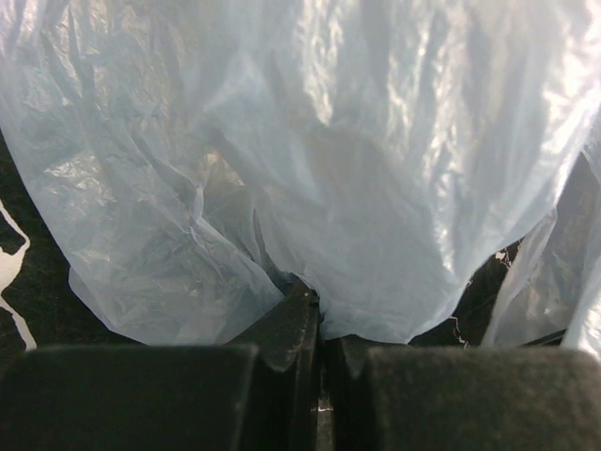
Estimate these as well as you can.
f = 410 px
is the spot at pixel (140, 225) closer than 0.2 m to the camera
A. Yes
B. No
A
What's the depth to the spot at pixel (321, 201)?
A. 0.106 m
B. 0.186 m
A
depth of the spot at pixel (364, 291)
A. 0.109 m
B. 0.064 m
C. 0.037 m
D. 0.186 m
A
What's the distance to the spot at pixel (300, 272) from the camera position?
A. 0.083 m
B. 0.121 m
B
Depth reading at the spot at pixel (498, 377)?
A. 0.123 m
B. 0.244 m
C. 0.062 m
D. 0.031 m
D
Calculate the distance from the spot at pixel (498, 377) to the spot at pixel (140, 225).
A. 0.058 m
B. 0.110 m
B
